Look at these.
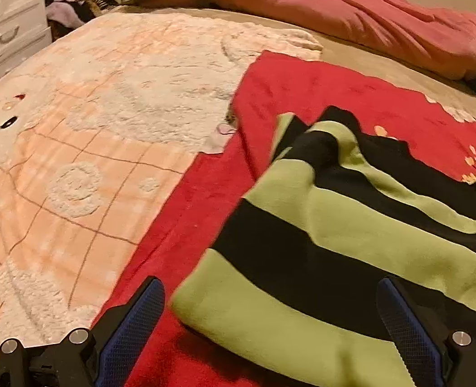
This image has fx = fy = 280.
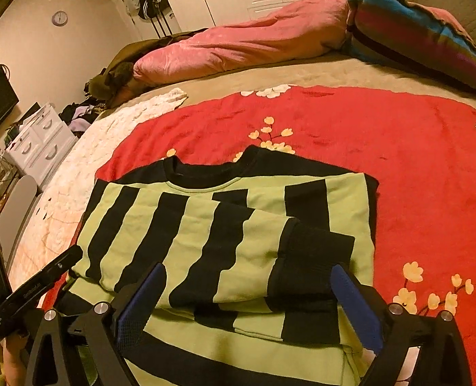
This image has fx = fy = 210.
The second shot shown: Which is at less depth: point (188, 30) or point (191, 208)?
point (191, 208)
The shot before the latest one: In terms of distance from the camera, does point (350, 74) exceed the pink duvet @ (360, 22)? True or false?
false
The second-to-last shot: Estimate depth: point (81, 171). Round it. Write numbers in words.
twenty-four centimetres
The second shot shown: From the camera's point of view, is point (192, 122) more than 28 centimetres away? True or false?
true
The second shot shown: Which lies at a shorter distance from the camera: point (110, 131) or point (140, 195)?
point (140, 195)
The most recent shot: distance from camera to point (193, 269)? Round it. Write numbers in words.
eighteen centimetres
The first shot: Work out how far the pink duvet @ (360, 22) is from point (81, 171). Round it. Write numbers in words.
sixty-eight centimetres
